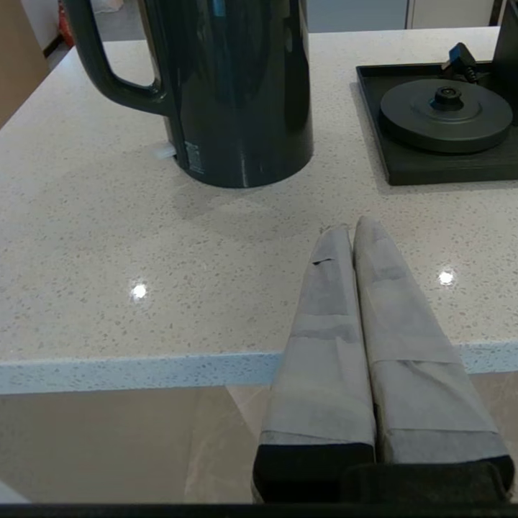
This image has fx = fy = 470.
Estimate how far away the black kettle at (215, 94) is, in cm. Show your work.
Physical span: about 17.7 cm
Endpoints: (101, 94), (309, 94)
Span in the image = 309 - 101 = 208 px
Distance from the camera = focal length * physical span / span in the image = 470 * 17.7 / 208 = 40.0 cm
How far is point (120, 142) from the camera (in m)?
0.52
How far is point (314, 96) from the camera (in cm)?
58.7
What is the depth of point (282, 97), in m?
0.41
